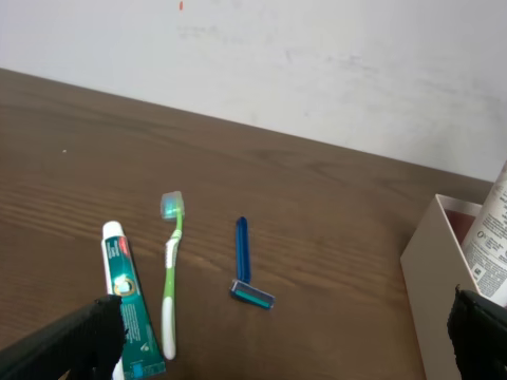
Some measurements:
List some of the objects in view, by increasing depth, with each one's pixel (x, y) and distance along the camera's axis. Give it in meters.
1. green toothpaste tube: [141, 358], 0.232 m
2. blue razor: [241, 289], 0.299 m
3. green white toothbrush: [172, 204], 0.367 m

